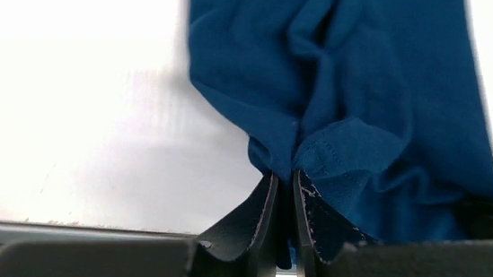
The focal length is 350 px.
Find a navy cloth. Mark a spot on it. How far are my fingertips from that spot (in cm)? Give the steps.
Where the fingertips would meet: at (285, 178), depth ~ 14.9 cm
Navy cloth: at (330, 47), depth ~ 19.2 cm
Ahead = object depth - fingertip depth = 19.2 - 14.9 = 4.3 cm
Right of the fingertips ~ 2.4 cm
Down from the fingertips ~ -6.7 cm
Distance = sqrt(ahead**2 + right**2 + down**2) = sqrt(4.3**2 + 2.4**2 + (-6.7)**2) = 8.3 cm
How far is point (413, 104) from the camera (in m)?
0.19
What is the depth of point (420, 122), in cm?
18.7
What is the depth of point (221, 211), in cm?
22.1
